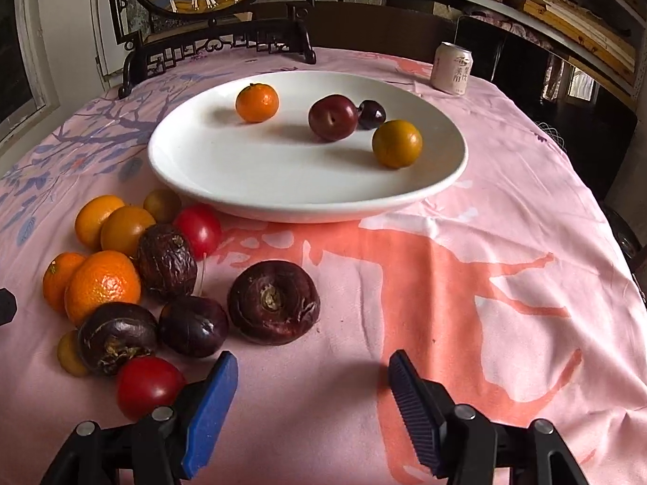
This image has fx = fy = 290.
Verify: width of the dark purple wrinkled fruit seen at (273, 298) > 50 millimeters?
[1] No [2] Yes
[1]
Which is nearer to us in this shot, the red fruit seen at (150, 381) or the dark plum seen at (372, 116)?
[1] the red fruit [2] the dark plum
[1]
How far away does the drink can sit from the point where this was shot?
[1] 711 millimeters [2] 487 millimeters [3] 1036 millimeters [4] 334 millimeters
[4]
